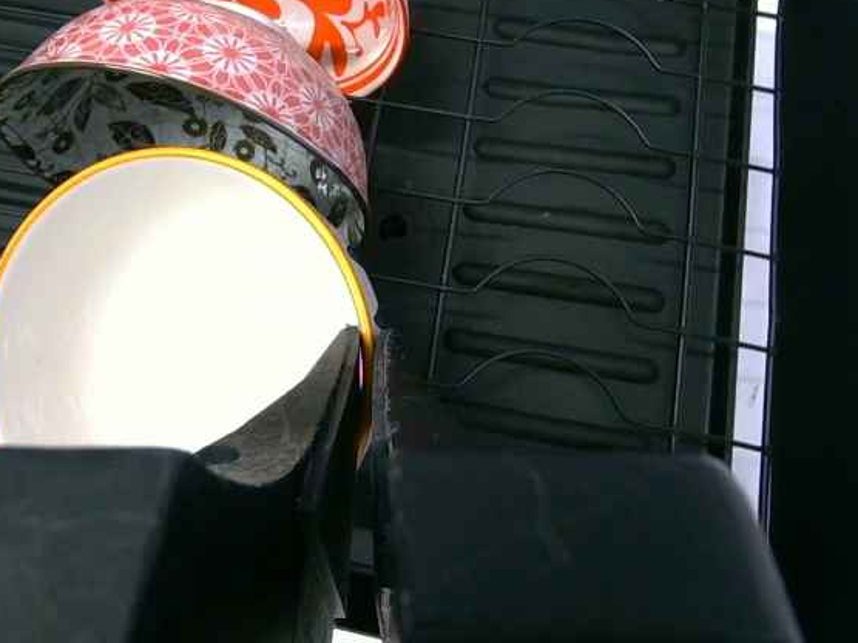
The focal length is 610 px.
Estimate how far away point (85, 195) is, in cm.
15.5
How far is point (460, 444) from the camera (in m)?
0.080
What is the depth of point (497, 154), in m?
0.269
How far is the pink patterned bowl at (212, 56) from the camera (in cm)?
15.9
